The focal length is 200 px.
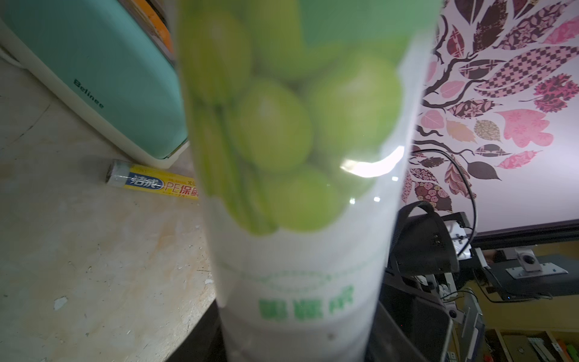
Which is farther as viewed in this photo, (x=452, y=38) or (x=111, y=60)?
(x=452, y=38)

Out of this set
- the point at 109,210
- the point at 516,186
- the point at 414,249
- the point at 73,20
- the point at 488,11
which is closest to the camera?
the point at 414,249

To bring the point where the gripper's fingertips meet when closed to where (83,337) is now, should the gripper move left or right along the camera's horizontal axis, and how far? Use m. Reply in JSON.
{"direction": "left", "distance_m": 0.266}

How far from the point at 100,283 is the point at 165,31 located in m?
0.336

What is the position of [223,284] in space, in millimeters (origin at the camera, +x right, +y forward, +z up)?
(-21, 62, -32)

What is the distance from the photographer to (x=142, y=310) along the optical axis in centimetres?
31.2

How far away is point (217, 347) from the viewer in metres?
0.068

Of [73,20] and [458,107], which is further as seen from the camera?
[458,107]

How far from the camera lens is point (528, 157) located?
0.590 m

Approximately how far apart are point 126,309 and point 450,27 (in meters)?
0.933

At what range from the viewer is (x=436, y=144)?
0.680 m

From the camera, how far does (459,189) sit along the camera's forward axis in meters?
0.699

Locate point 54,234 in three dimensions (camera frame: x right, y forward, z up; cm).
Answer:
(-31.2, 26.5, -7.5)

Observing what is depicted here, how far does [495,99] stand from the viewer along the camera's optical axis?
57.7 centimetres

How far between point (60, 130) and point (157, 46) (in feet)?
0.660

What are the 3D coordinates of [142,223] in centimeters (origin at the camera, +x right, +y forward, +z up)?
(-25.6, 34.5, -8.0)

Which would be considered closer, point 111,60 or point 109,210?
point 111,60

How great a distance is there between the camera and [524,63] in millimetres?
527

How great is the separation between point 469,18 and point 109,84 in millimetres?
822

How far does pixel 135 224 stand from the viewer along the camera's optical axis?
13.31 inches

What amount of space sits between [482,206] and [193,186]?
890mm

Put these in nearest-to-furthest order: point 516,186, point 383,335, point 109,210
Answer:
point 383,335 → point 109,210 → point 516,186

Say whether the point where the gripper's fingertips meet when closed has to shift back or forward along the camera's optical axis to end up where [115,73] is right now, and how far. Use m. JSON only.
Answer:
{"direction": "forward", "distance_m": 0.173}

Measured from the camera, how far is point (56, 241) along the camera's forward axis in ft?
0.866

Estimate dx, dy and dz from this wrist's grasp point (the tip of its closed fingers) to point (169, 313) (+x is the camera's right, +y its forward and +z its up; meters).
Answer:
(-0.205, 0.243, -0.168)

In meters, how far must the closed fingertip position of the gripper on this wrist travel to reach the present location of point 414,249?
0.169

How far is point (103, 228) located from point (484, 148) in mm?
954
